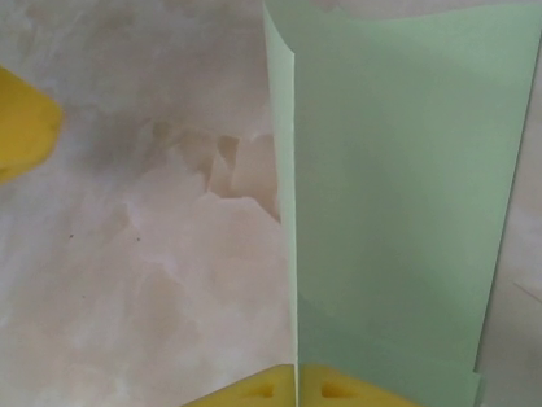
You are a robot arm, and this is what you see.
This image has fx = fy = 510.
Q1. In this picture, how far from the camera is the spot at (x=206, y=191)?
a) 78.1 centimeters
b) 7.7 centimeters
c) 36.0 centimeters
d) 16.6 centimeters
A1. d

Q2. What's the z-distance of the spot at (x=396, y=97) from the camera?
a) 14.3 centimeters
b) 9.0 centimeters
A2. a

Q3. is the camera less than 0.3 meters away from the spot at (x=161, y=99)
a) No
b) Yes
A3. b

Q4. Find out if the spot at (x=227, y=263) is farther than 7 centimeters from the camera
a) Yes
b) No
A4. a

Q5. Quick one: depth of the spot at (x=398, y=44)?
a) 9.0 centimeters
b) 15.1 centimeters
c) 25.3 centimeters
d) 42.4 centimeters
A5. b

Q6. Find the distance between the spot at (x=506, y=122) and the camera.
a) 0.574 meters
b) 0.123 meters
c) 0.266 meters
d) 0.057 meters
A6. b

